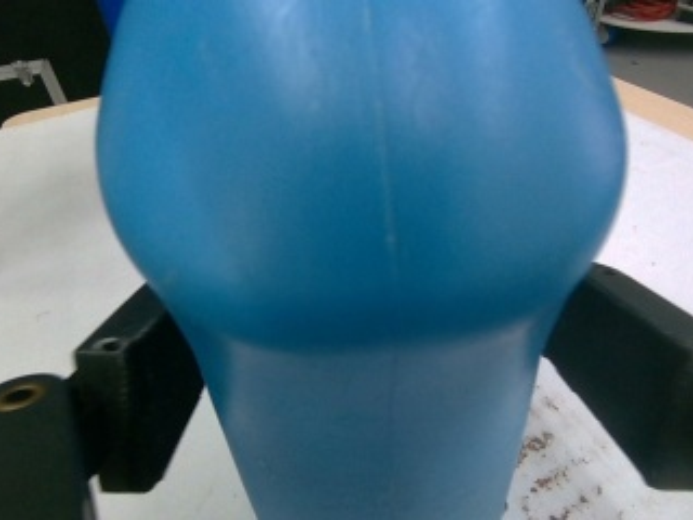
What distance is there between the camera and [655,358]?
70mm

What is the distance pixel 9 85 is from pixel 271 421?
196.9 cm

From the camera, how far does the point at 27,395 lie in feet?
0.204

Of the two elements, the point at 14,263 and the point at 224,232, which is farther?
the point at 14,263

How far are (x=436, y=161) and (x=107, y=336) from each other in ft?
0.181

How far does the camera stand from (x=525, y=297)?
0.053 meters

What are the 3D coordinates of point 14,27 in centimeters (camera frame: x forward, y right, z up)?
(147.0, -105.9, 74.2)

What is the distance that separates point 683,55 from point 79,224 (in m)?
2.687

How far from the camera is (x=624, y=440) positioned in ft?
0.250

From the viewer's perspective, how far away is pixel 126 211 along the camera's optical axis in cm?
5.2

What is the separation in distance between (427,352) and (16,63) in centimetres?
195.7

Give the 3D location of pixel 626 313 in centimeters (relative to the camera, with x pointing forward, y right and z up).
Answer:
(7.6, 4.5, -0.8)

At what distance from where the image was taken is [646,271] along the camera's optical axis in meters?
0.247

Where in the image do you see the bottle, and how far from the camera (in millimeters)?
(358, 217), 47 millimeters

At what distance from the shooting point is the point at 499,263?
0.164 feet

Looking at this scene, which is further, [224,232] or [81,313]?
[81,313]

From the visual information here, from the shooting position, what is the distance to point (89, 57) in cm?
161.0

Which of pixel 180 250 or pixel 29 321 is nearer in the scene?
pixel 180 250
